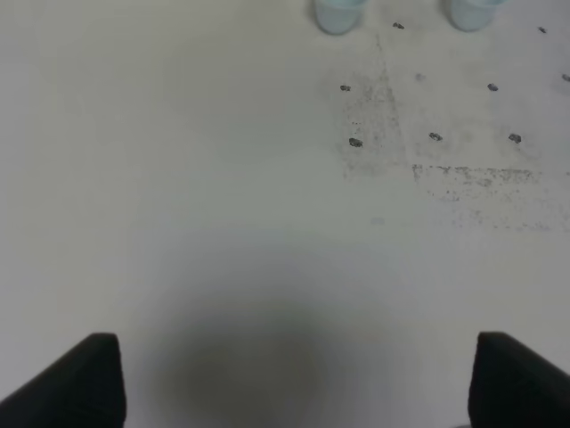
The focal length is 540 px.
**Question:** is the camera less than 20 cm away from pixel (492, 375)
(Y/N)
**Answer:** Y.

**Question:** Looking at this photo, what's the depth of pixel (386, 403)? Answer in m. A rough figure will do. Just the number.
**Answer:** 0.34

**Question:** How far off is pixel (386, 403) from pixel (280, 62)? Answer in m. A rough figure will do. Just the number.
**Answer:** 0.30

